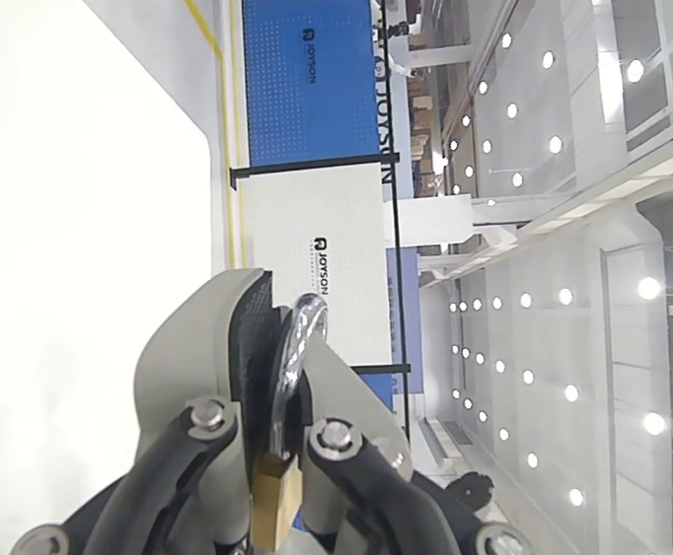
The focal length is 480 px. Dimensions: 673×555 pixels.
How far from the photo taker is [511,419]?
792.6 centimetres

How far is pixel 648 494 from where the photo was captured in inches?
214.01

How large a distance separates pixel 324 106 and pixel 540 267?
16.569 ft

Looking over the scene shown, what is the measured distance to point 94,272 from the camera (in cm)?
41.0

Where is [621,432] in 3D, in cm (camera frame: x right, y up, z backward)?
(346.9, -188.8, -587.1)

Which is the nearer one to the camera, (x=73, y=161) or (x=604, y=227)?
(x=73, y=161)

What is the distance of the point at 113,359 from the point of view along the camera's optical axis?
1.432ft

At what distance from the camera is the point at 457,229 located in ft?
22.635

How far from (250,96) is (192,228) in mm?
3144

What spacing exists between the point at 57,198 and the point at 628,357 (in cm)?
666.2

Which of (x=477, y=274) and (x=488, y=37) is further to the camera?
(x=477, y=274)

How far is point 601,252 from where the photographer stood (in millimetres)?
6265

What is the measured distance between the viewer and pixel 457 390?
7999 mm

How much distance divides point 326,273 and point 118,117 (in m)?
2.965

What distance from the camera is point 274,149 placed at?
11.459 feet

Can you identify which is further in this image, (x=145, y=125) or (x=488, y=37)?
(x=488, y=37)

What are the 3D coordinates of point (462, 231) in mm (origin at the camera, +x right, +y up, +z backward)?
(1754, 640, -6920)
